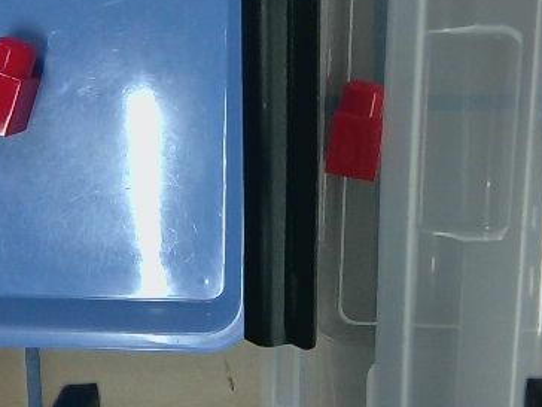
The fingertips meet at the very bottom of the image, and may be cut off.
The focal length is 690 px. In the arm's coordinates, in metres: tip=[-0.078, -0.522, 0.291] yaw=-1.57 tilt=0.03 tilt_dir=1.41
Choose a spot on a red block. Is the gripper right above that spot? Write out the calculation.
Red block: at (3, 88)
Where the gripper would land: (296, 263)
Error right in the image ≈ -0.171 m
Error up in the image ≈ 0.068 m
Image right, in the arm's axes = (cos(yaw), sin(yaw)) = (cos(-1.57), sin(-1.57)) = (0.001, -1.000)
Image up, in the arm's axes = (-sin(yaw), cos(yaw)) = (1.000, 0.001)
Move = error right × image right + error up × image up = -0.171 × (0.001, -1.000) + 0.068 × (1.000, 0.001) = (0.068, 0.171) m
Goal = tip + move = (-0.078, -0.522) + (0.068, 0.171) = (-0.010, -0.351) m
Length of the move = √(0.068² + 0.171²) = 0.184 m
Lined up (within 0.02 m)? 0.184 ≥ 0.02, so no
